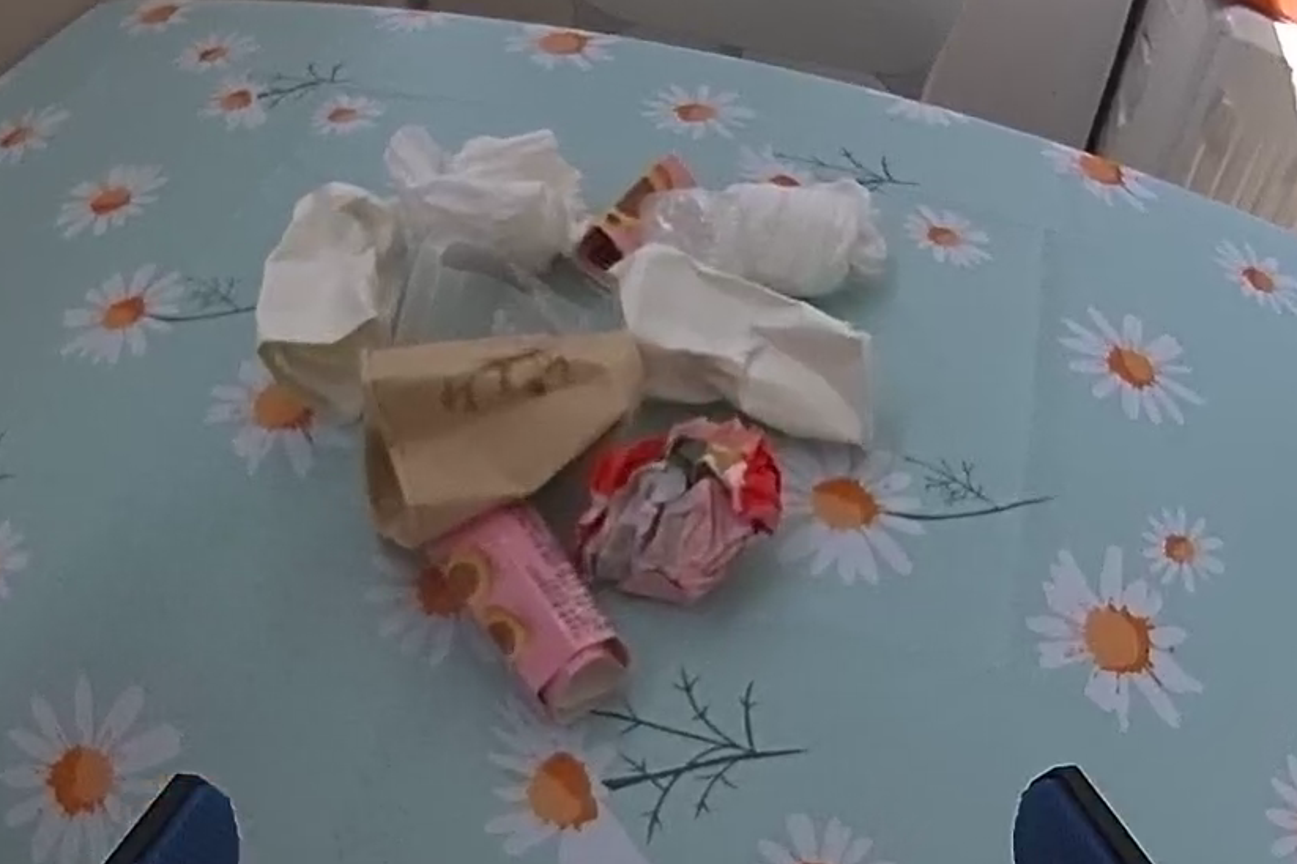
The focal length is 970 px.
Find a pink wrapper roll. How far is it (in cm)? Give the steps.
Location: (517, 580)
Endpoints: (492, 637), (580, 580)
Size in the image = sqrt((580 - 492)**2 + (637 - 580)**2) = 105 px
Real size ~ 2.9 cm
Depth = focal length * real size / size in the image = 970 * 2.9 / 105 = 26.8 cm
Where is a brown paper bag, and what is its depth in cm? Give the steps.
Location: (473, 424)
Endpoints: (496, 337), (509, 500)
Size in the image = sqrt((509 - 496)**2 + (500 - 337)**2) = 164 px
Real size ~ 5.0 cm
Depth = focal length * real size / size in the image = 970 * 5.0 / 164 = 29.6 cm
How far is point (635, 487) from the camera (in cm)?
28.3
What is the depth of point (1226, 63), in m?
0.744
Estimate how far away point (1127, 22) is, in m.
1.002
